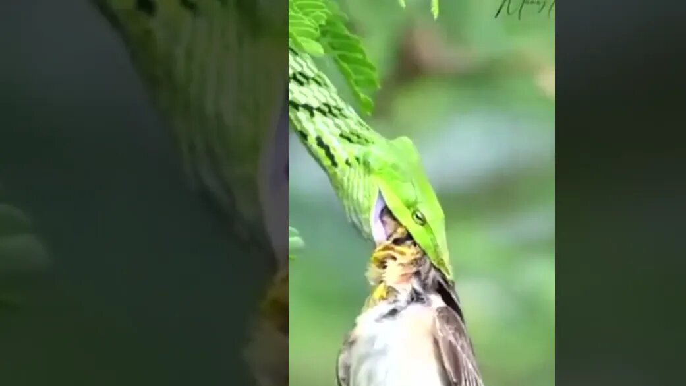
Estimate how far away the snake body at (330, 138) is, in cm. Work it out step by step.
Opposite edges: (290, 48), (369, 236)
Real size ≈ 6.7 cm
Apparent size = sqrt((369 - 290)^2 + (236 - 48)^2) = 204 px
Focal length ≈ 8510 px
Depth = focal length * real size / apparent size = 8510 * 6.7 / 204 = 279.5 cm
